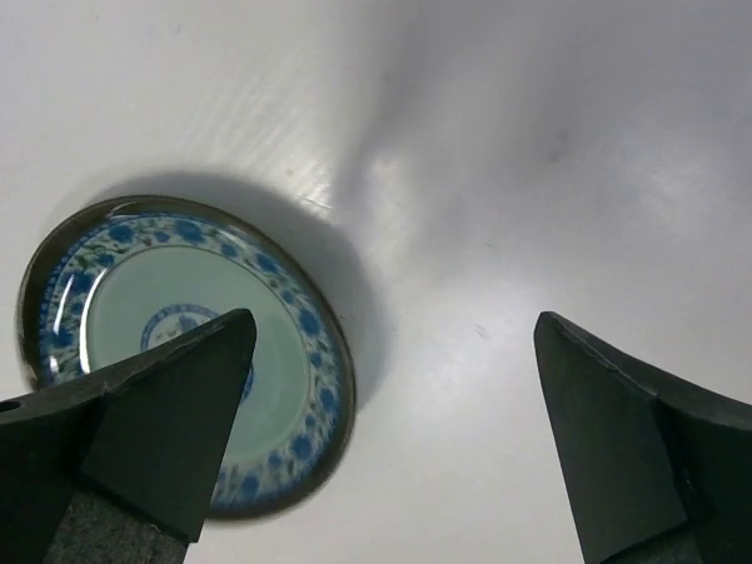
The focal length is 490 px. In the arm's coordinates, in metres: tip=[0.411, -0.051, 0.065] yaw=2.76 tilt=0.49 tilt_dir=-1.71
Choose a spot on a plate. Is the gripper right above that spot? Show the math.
Plate: pixel (134, 270)
Where the gripper would land: (406, 263)
Gap right in the image ~ -0.112 m
Gap up in the image ~ -0.006 m
Image right, in the arm's axes = (cos(yaw), sin(yaw)) = (cos(2.76), sin(2.76)) = (-0.928, 0.372)
Image up, in the arm's axes = (-sin(yaw), cos(yaw)) = (-0.372, -0.928)
Move = gap right * image right + gap up * image up = -0.112 * (-0.928, 0.372) + (-0.006) * (-0.372, -0.928) = (0.106, -0.036) m
New position = tip + move = (0.411, -0.051) + (0.106, -0.036) = (0.517, -0.087) m
Length of the move = sqrt(0.106**2 + (-0.036)**2) = 0.112 m
Lined up (within 0.02 m)? 0.112 >= 0.02, so no
